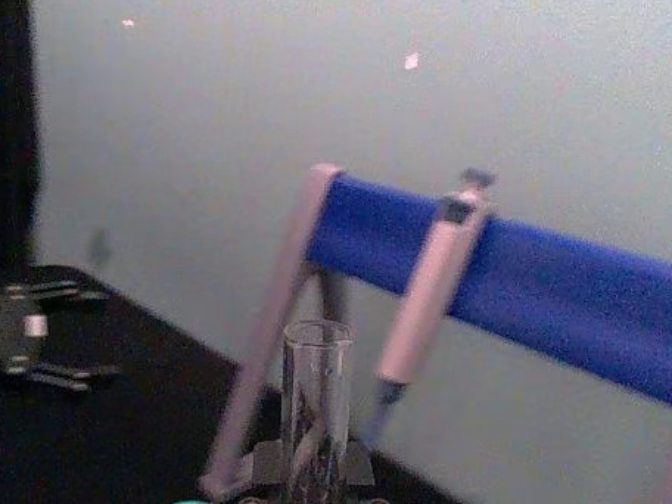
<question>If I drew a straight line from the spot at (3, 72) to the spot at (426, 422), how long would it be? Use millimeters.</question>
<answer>821 mm</answer>
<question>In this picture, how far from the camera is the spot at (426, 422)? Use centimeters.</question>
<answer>53.6 cm</answer>
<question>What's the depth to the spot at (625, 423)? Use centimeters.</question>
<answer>43.5 cm</answer>
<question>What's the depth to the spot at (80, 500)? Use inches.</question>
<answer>16.5 in</answer>
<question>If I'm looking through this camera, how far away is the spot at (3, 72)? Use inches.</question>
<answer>34.5 in</answer>
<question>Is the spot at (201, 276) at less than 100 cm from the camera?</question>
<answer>Yep</answer>
